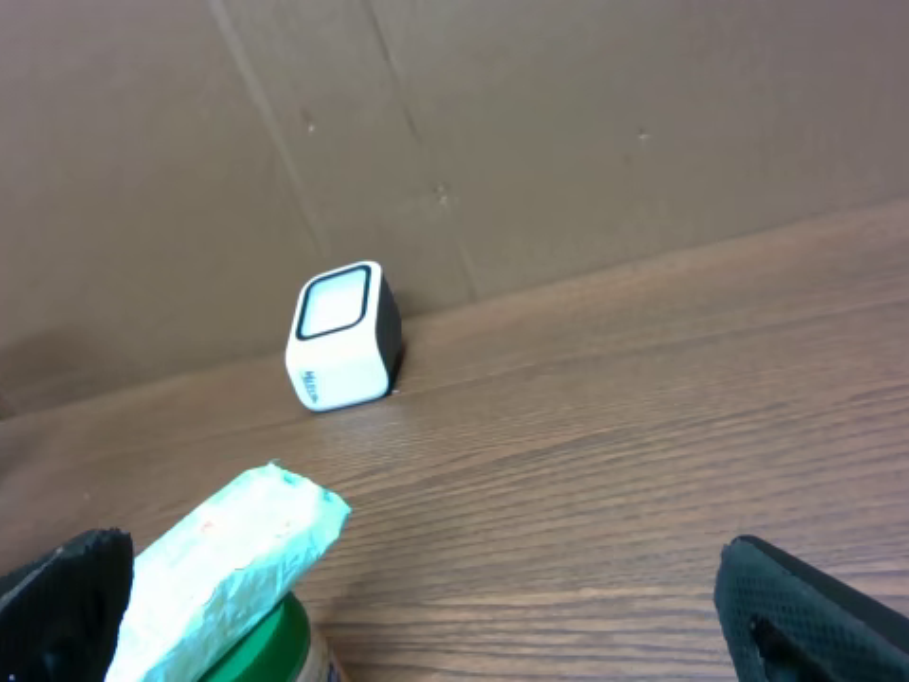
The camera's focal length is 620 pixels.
Quick sanity check: is the packet seen at (x=233, y=559) closer than 9 inches to the end effector tips?
[A] No [B] Yes
=> B
Could you work out how far sideways the hand needs to shift to line up with the white scanner seen at (x=341, y=334)?
[A] right by 3.0 inches [B] left by 3.0 inches
=> B
Forward distance along the tool axis, fingertips to the white scanner seen at (x=341, y=334)?
[A] 8.1 inches [B] 16.2 inches [C] 4.0 inches
=> B
